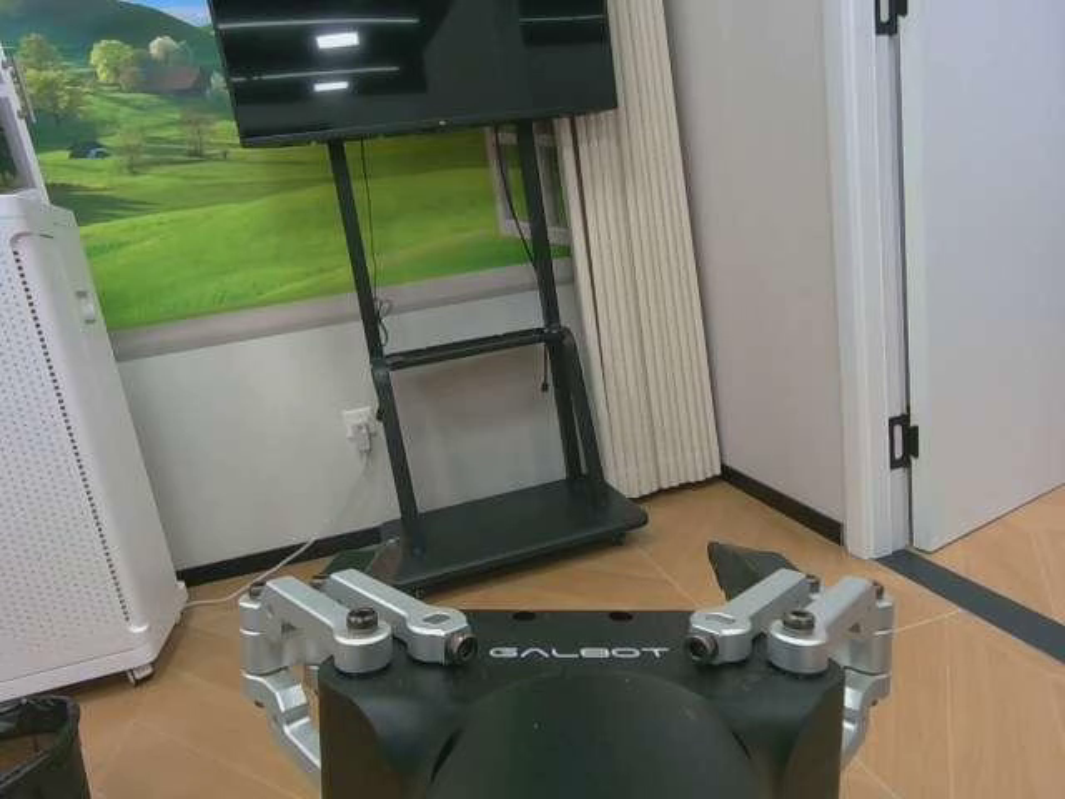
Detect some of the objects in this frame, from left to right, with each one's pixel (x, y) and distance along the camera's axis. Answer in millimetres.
- white air purifier: [90, 588], 1369 mm
- black flat-screen TV: [297, 70], 1519 mm
- white wall socket: [358, 423], 1938 mm
- black TV stand: [461, 541], 1763 mm
- beige curtain: [636, 270], 1923 mm
- black door hinge: [904, 441], 1484 mm
- white door: [984, 80], 1391 mm

